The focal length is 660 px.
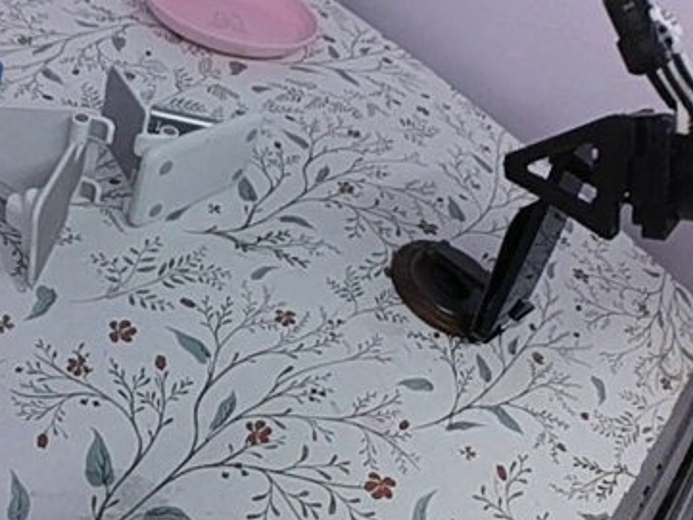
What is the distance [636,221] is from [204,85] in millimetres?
397

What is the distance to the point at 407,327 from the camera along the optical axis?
44.7 cm

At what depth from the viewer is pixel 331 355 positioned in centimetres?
40.3

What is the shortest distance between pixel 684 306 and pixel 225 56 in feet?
1.764

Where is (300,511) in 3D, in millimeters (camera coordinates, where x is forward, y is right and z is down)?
(319, -23, 129)

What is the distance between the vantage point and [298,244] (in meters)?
0.464

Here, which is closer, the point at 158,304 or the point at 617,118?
the point at 617,118

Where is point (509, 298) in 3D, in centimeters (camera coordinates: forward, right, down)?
(43.3, 11.0, 2.6)

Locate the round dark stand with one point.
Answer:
[465, 292]

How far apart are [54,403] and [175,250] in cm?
14.1

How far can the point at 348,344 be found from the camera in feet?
1.362

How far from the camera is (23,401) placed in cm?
29.8

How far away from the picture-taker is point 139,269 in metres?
0.391

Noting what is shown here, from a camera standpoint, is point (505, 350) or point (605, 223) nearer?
point (605, 223)

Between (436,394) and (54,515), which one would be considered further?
(436,394)

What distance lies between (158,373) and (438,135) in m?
0.426

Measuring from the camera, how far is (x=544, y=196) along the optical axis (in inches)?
14.47

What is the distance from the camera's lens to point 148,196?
0.393 m
